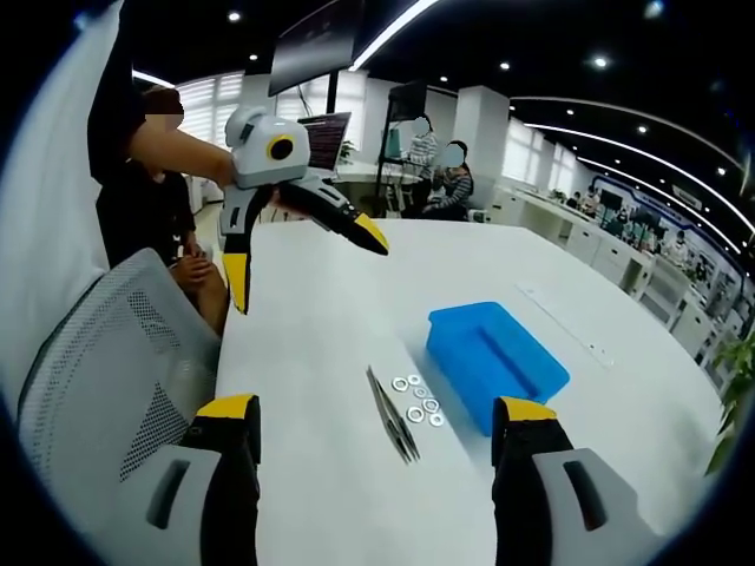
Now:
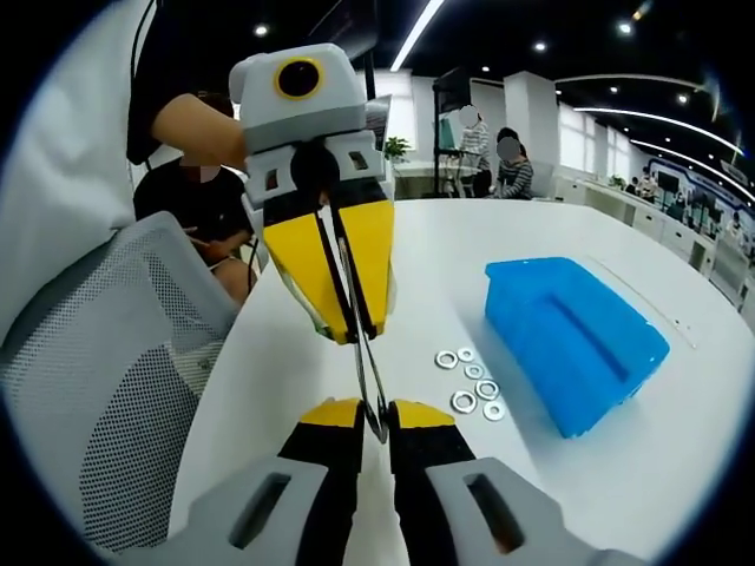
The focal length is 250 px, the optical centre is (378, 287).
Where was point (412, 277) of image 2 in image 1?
[366, 311]
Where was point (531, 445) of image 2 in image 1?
[464, 442]
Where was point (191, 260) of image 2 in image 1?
[174, 294]
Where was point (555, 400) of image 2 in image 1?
[478, 413]
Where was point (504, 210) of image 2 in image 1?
[443, 234]
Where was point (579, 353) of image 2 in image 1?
[499, 377]
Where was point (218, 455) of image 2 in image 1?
hidden
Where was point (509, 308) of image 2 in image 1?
[445, 347]
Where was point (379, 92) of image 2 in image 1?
hidden
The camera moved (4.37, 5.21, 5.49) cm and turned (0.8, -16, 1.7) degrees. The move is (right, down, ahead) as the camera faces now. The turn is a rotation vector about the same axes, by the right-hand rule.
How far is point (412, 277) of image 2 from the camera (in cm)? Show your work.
Same point in image 1: (366, 311)
Lens distortion: small
With the camera's turn undone = (366, 311) rotated by (-0.8, 16, -1.7) degrees = (438, 315)
Parallax in y = 315 − 277 = 38 px
Pixels from centre = 315 − 287 = 28 px
Depth = (focal length × move down − pixels from centre × move ahead) ÷ parallax = (250 × 5.21 − 28 × 5.49) ÷ 38 = (1302.5 − 153.72) ÷ 38 = 1148.78 ÷ 38 = 30.2 cm
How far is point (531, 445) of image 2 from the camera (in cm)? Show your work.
Same point in image 1: (464, 442)
Lens distortion: too large to triangulate
Depth ≈ 11.3 cm
